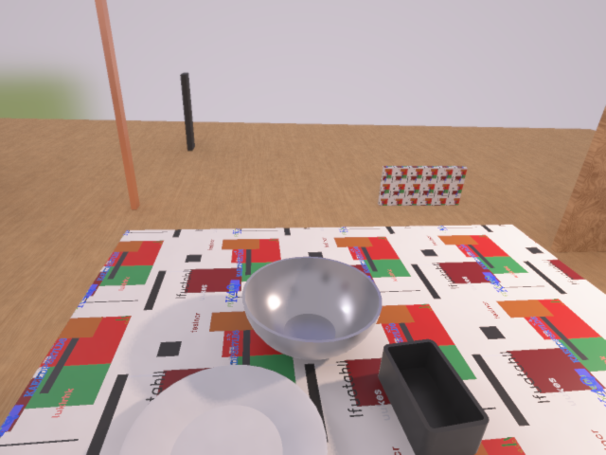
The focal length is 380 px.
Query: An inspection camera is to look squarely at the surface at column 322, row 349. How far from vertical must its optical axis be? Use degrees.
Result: 75
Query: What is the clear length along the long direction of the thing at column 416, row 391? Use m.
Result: 0.08
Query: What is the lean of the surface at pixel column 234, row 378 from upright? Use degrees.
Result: 72
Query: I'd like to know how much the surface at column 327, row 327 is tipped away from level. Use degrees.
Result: 0
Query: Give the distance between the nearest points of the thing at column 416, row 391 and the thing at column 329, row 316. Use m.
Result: 0.02
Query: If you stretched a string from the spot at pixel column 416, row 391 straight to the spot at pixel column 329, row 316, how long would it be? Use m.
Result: 0.12
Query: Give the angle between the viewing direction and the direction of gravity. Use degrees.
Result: 63
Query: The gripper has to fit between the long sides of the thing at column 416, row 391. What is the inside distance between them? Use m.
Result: 0.05
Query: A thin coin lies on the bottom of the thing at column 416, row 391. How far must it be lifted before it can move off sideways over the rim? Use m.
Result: 0.03
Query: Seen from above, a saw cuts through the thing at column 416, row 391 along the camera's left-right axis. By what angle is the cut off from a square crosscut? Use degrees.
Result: 13
